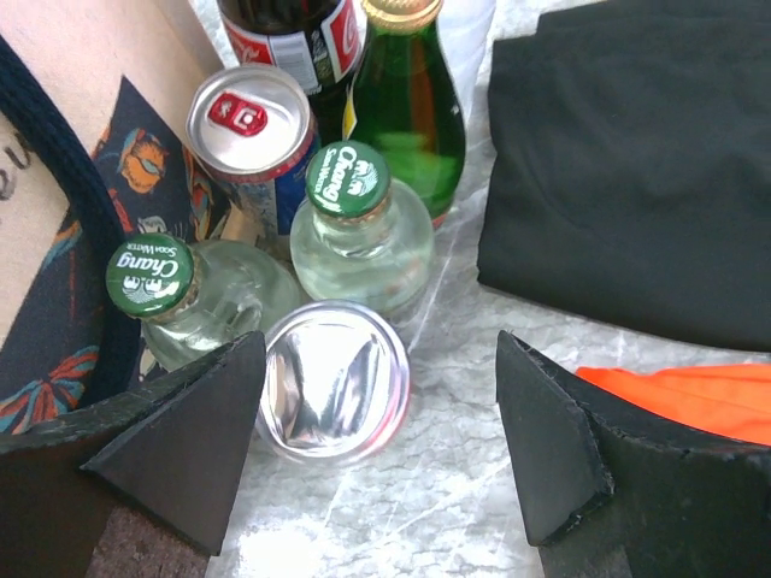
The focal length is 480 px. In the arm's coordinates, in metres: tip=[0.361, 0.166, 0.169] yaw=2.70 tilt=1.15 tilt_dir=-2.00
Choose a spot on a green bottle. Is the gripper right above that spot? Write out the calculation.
Green bottle: at (402, 111)
Spot straight below the gripper: (379, 347)
Offset right in the image ≈ 0.008 m
Offset up in the image ≈ 0.103 m
Image right, in the arm's axes = (cos(yaw), sin(yaw)) = (cos(2.70), sin(2.70)) = (-0.904, 0.427)
Image up, in the arm's axes = (-sin(yaw), cos(yaw)) = (-0.427, -0.904)
Move = offset right * image right + offset up * image up = 0.008 * (-0.904, 0.427) + 0.103 * (-0.427, -0.904) = (-0.051, -0.090) m
New position = tip + move = (0.361, 0.166) + (-0.051, -0.090) = (0.310, 0.076) m
Distance to move = sqrt((-0.051)^2 + (-0.090)^2) = 0.103 m
Lined up (within 0.02 m)? 0.103 >= 0.02, so no
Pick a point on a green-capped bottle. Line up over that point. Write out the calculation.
Green-capped bottle: at (205, 294)
Spot straight below the gripper: (379, 347)
Offset right in the image ≈ -0.055 m
Offset up in the image ≈ 0.016 m
Image right, in the arm's axes = (cos(yaw), sin(yaw)) = (cos(2.70), sin(2.70)) = (-0.904, 0.427)
Image up, in the arm's axes = (-sin(yaw), cos(yaw)) = (-0.427, -0.904)
Move = offset right * image right + offset up * image up = -0.055 * (-0.904, 0.427) + 0.016 * (-0.427, -0.904) = (0.043, -0.038) m
New position = tip + move = (0.361, 0.166) + (0.043, -0.038) = (0.404, 0.128) m
Distance to move = sqrt(0.043^2 + (-0.038)^2) = 0.057 m
Lined up already (within 0.02 m)? 0.057 >= 0.02, so no
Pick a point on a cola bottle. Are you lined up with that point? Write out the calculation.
Cola bottle: at (304, 36)
Spot straight below the gripper: (379, 347)
Offset right in the image ≈ -0.033 m
Offset up in the image ≈ 0.128 m
Image right, in the arm's axes = (cos(yaw), sin(yaw)) = (cos(2.70), sin(2.70)) = (-0.904, 0.427)
Image up, in the arm's axes = (-sin(yaw), cos(yaw)) = (-0.427, -0.904)
Move = offset right * image right + offset up * image up = -0.033 * (-0.904, 0.427) + 0.128 * (-0.427, -0.904) = (-0.025, -0.130) m
New position = tip + move = (0.361, 0.166) + (-0.025, -0.130) = (0.336, 0.036) m
Distance to move = sqrt((-0.025)^2 + (-0.130)^2) = 0.132 m
Lined up (within 0.02 m)? 0.132 >= 0.02, so no
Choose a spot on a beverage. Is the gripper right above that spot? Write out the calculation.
Beverage: at (253, 137)
Spot straight below the gripper: (379, 347)
Offset right in the image ≈ -0.054 m
Offset up in the image ≈ 0.088 m
Image right, in the arm's axes = (cos(yaw), sin(yaw)) = (cos(2.70), sin(2.70)) = (-0.904, 0.427)
Image up, in the arm's axes = (-sin(yaw), cos(yaw)) = (-0.427, -0.904)
Move = offset right * image right + offset up * image up = -0.054 * (-0.904, 0.427) + 0.088 * (-0.427, -0.904) = (0.011, -0.103) m
New position = tip + move = (0.361, 0.166) + (0.011, -0.103) = (0.372, 0.063) m
Distance to move = sqrt(0.011^2 + (-0.103)^2) = 0.104 m
Lined up (within 0.02 m)? 0.104 >= 0.02, so no
